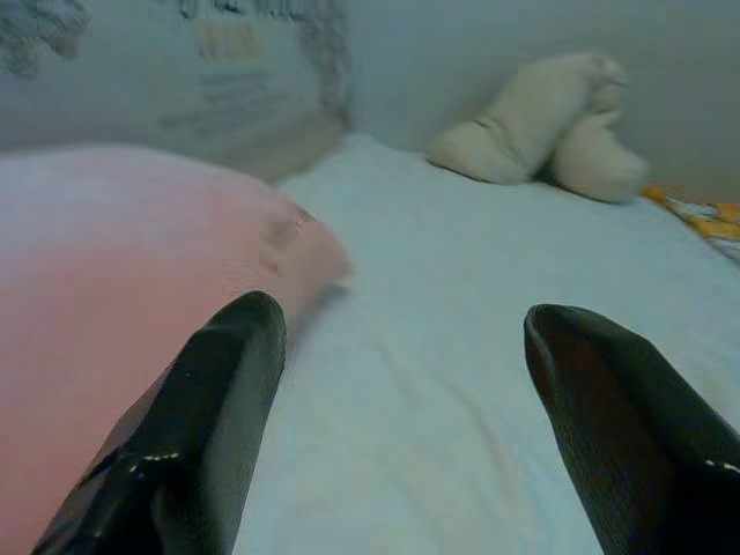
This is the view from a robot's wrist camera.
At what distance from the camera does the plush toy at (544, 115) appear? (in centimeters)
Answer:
Roughly 100.0cm
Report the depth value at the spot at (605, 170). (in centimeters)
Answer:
Roughly 98.4cm
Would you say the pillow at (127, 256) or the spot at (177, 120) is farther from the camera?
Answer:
The spot at (177, 120)
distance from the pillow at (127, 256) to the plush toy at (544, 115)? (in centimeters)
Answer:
Roughly 97.2cm
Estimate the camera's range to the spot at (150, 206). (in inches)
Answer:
Roughly 11.0in
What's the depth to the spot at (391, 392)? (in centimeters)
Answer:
Roughly 36.4cm
